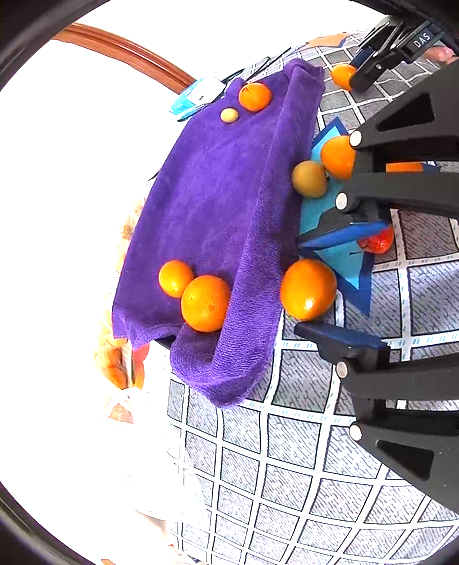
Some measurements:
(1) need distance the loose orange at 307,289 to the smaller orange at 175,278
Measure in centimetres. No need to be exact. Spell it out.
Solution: Twelve centimetres
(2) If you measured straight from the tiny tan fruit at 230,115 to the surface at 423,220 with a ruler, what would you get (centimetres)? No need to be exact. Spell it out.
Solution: Twenty-seven centimetres
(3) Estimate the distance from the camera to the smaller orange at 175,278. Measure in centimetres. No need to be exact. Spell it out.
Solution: Eighteen centimetres
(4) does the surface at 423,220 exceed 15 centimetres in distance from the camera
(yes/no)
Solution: No
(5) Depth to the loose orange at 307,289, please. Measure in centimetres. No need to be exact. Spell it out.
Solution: Ten centimetres
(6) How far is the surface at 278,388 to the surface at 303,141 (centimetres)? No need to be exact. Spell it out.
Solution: Nineteen centimetres
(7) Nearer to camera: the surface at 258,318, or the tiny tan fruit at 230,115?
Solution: The surface at 258,318
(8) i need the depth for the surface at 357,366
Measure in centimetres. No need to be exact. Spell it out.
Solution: Seven centimetres
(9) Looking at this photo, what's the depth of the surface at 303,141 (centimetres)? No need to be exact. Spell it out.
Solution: Fifteen centimetres
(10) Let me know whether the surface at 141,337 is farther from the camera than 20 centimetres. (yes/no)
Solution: No
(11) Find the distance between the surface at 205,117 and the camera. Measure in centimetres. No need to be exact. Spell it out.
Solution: Twenty-seven centimetres
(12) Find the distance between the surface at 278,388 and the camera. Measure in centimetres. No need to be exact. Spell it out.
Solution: Twelve centimetres
